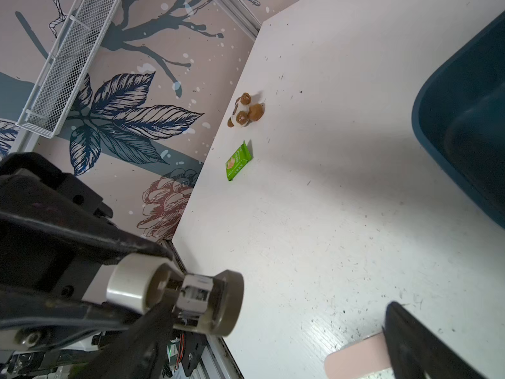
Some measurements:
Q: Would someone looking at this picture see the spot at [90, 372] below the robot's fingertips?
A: yes
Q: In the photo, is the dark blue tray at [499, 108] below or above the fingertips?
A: above
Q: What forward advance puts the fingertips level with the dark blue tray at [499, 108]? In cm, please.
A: 14.6
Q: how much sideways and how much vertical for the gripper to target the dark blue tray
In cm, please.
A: right 20.9; up 6.0
